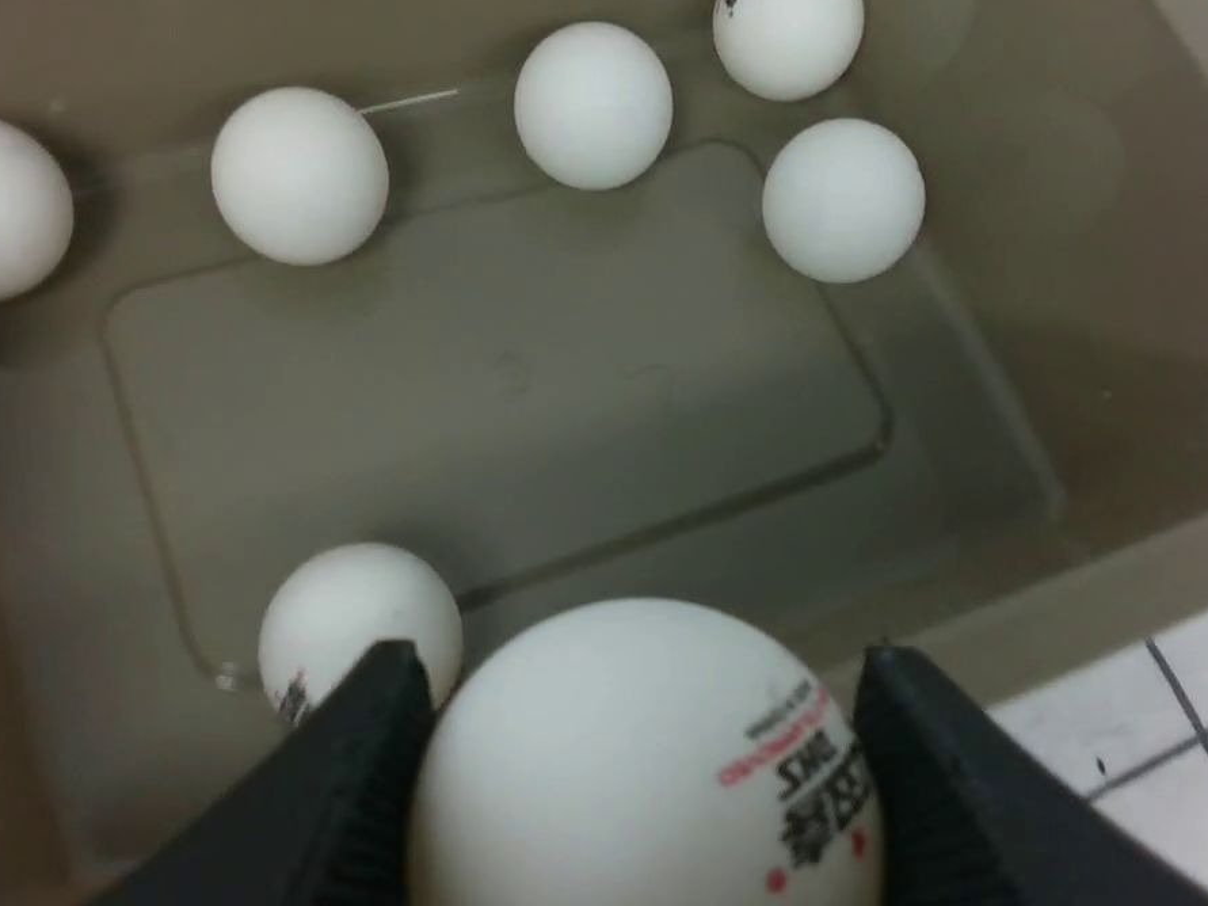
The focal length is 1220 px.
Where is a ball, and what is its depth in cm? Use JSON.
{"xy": [646, 765], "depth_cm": 8.6}
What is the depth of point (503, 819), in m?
0.087
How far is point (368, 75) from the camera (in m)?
0.315
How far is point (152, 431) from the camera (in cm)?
26.2
